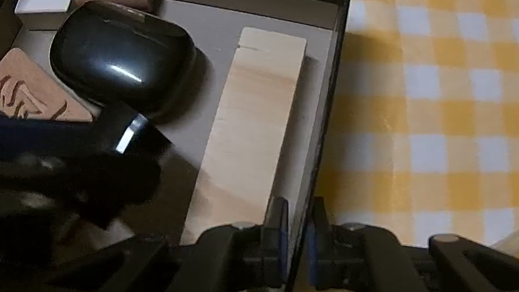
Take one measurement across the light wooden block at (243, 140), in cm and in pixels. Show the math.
True size ≈ 3.2 cm
Endpoints: (210, 132), (281, 151)
Size in pixels = √((281 - 210)² + (151 - 132)²) = 73 px
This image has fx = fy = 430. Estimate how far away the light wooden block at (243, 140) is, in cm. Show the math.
Distance = focal length · true size / size in pixels = 430 · 3.2 / 73 = 18.8 cm
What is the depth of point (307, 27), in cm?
22.0
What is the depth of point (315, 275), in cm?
10.3
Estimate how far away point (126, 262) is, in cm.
8.0
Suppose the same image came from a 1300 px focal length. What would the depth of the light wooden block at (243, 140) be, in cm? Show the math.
Distance = focal length · true size / size in pixels = 1300 · 3.2 / 73 = 57.0 cm
